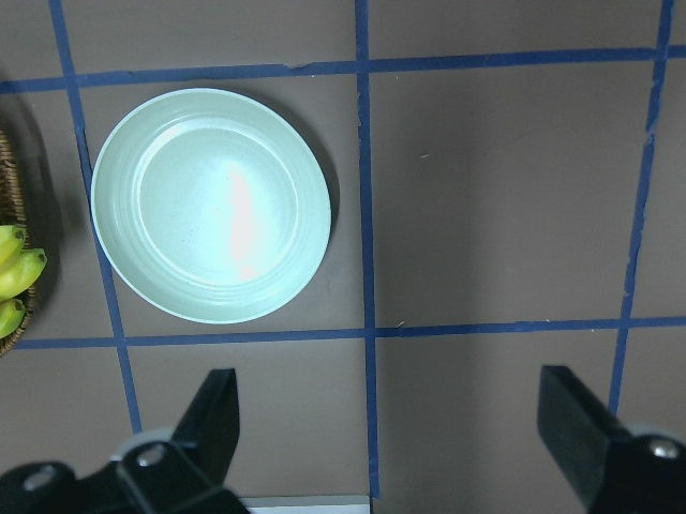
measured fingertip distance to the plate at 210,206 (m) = 0.32
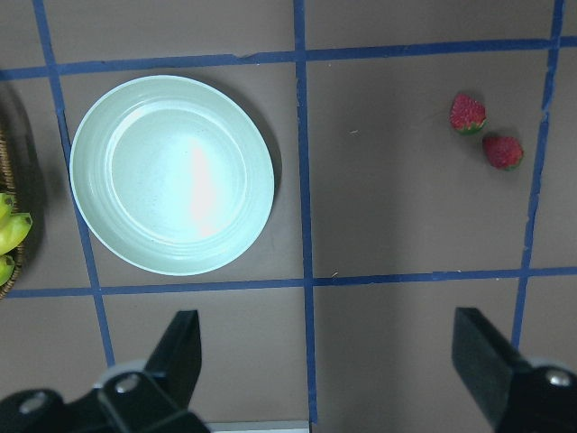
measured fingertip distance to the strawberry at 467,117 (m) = 0.30
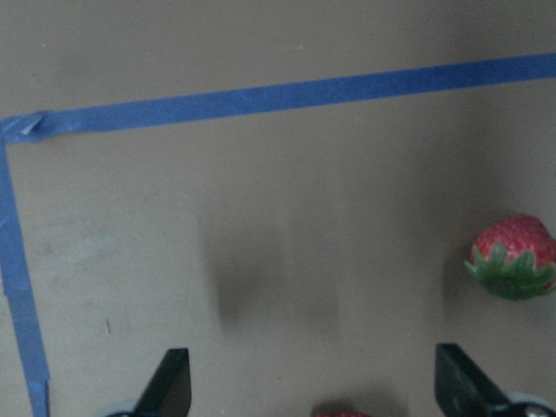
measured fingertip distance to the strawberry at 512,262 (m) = 0.08
